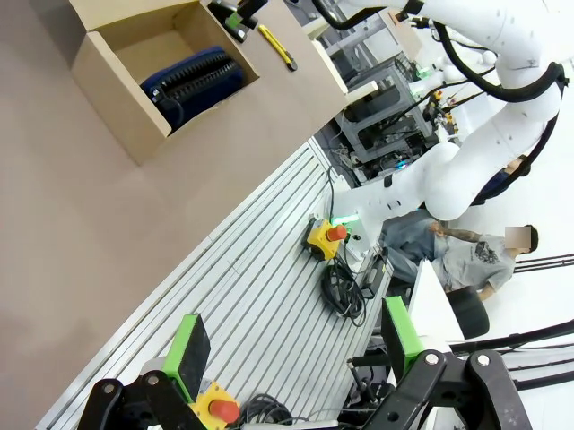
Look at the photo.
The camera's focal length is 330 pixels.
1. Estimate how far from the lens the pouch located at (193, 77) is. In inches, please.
16.2 inches
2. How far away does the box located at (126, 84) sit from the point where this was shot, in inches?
12.9 inches
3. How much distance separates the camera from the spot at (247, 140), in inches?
22.8 inches
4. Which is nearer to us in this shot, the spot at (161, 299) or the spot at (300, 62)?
the spot at (161, 299)
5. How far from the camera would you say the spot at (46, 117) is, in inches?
12.5 inches
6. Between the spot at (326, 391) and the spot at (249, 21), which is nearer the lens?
the spot at (249, 21)
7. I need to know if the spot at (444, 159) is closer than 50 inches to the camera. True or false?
true
